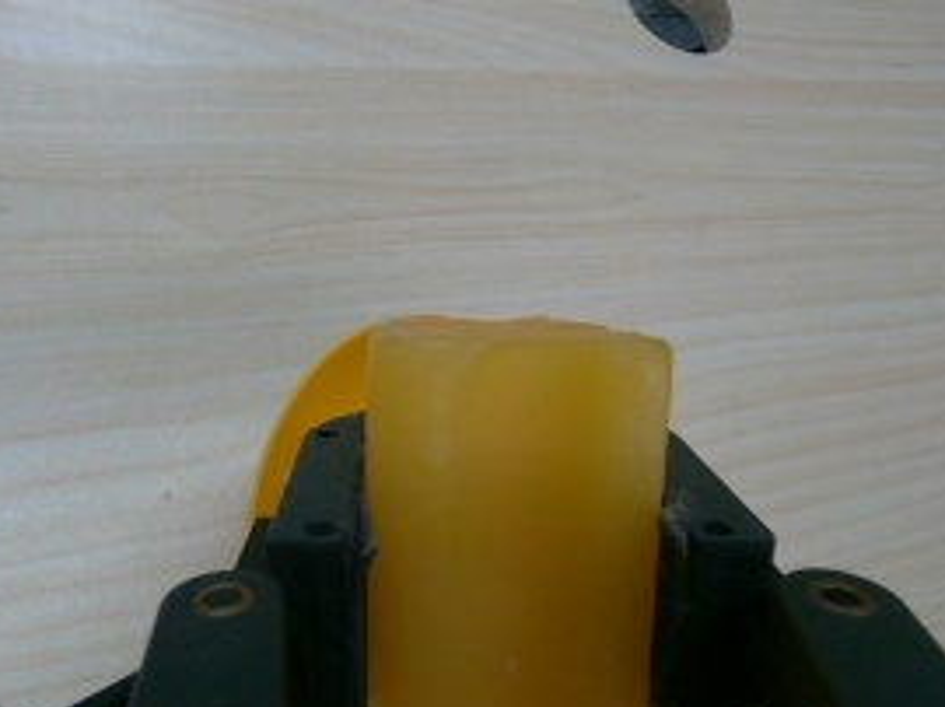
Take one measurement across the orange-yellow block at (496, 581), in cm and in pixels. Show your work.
True span ≈ 2.9 cm
Edge pixels: (372, 578), (652, 586)
Apparent span = √((652 − 372)² + (586 − 578)²) = 280 px
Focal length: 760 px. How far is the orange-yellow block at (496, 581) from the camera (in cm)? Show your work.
Distance from the camera = focal length × true span ÷ apparent span = 760 × 2.9 ÷ 280 = 7.9 cm
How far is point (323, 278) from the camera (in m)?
0.215
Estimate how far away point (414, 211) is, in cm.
23.0
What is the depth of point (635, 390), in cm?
7.6
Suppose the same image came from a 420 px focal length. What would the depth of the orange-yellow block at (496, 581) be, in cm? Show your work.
Distance from the camera = focal length × true span ÷ apparent span = 420 × 2.9 ÷ 280 = 4.3 cm
